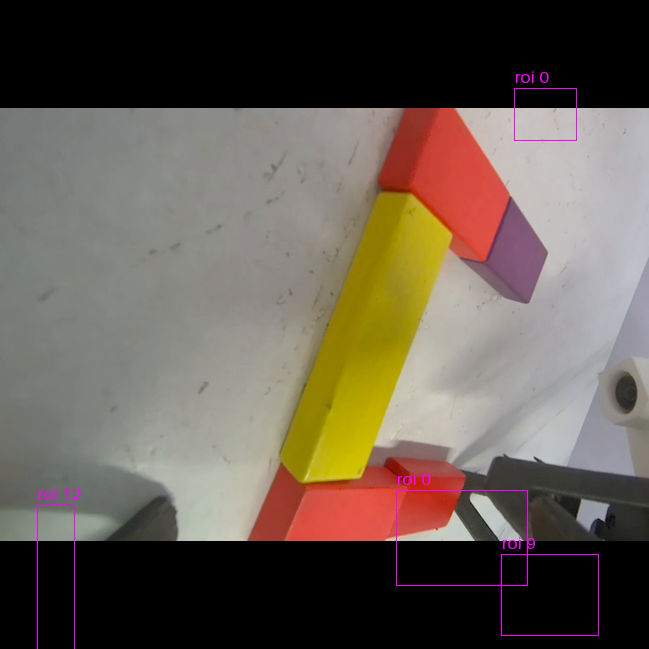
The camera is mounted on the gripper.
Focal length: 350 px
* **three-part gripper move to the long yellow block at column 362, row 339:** 2 millimetres to the right, 33 millimetres up, 32 millimetres forward
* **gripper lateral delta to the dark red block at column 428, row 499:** 35 millimetres to the right
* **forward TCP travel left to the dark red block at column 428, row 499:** 53 millimetres
